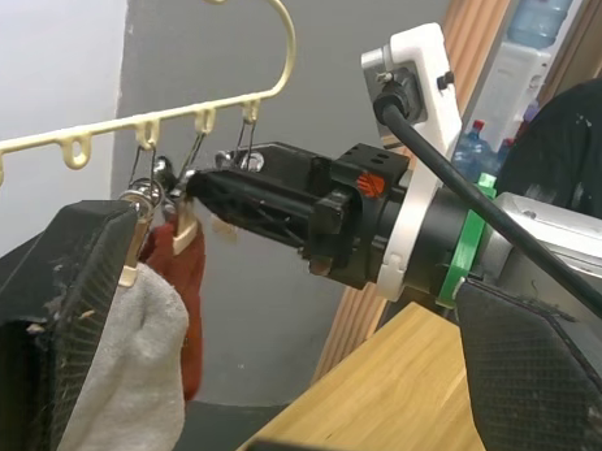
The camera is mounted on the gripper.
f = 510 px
The person at pixel x=594, y=143 sits 94 cm from the camera.
Measured in 3D, the distance from the person at pixel x=594, y=143 to the point at x=261, y=433 is 81 cm.
The 3D distance between the point at x=61, y=233 and the point at x=545, y=367 comes to 8 cm.
For the point at x=545, y=367 versus the point at x=574, y=182, the deeper object is the point at x=574, y=182.
Looking through the camera, the point at x=484, y=434 is about 9 cm away.
From the lens, the point at x=356, y=230 is about 22 cm away.
The estimated distance from the point at x=574, y=182 to the point at x=484, y=434 is 97 cm.
The direct distance between the point at x=477, y=289 and the point at x=356, y=230 works out to 12 cm.
